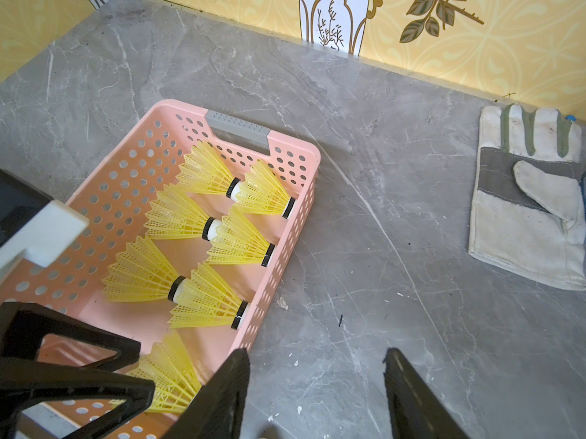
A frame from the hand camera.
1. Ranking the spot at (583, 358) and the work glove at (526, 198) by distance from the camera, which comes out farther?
The work glove at (526, 198).
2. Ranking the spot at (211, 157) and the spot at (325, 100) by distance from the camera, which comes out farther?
The spot at (325, 100).
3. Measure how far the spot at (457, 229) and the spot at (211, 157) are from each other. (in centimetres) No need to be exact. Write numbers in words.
Thirty-two centimetres.
